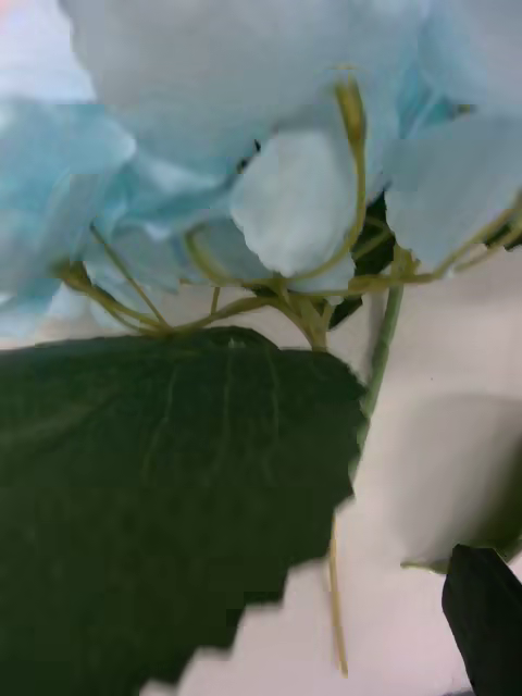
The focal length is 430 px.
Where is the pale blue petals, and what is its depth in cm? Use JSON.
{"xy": [273, 164], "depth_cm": 6.9}
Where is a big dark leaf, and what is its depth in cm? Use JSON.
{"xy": [152, 479], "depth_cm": 6.1}
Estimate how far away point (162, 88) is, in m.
0.061
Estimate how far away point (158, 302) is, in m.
0.150
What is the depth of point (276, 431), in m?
0.065
